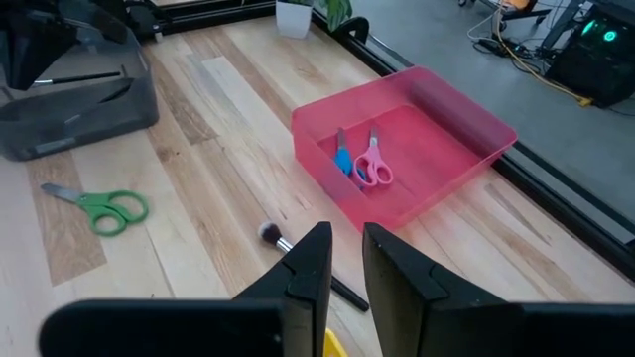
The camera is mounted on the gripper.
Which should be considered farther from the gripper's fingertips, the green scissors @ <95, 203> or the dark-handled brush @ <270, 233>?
The green scissors.
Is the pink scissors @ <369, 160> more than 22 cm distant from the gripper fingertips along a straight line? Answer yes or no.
Yes.
